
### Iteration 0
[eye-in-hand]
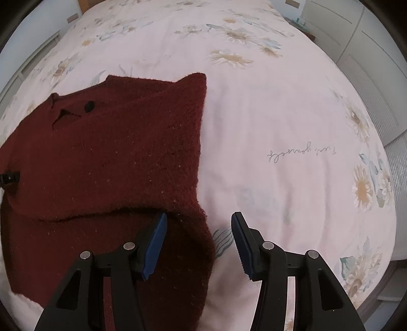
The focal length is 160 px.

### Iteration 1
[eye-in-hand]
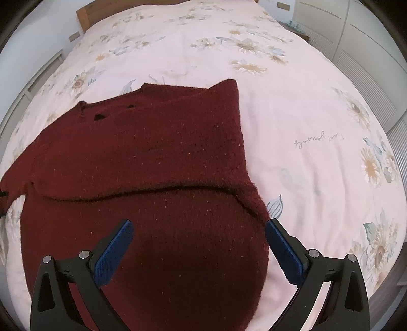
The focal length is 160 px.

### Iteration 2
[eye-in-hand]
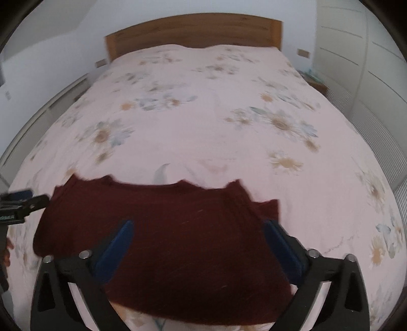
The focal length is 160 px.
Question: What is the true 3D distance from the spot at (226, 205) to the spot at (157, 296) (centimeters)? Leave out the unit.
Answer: 18

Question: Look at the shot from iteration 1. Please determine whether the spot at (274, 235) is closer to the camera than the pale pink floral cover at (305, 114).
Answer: yes

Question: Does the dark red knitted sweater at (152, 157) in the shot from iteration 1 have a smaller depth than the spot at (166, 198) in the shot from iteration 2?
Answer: yes

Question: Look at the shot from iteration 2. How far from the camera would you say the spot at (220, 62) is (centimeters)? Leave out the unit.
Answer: 82

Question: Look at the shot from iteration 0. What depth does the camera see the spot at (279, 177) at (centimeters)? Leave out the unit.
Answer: 17

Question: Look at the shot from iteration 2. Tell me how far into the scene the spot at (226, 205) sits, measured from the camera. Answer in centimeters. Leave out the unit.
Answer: 25

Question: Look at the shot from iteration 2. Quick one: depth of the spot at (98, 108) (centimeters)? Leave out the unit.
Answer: 58

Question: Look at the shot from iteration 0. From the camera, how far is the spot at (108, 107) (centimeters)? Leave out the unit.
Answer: 18

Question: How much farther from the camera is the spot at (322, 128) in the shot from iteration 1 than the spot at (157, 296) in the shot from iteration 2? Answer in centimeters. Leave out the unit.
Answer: 5

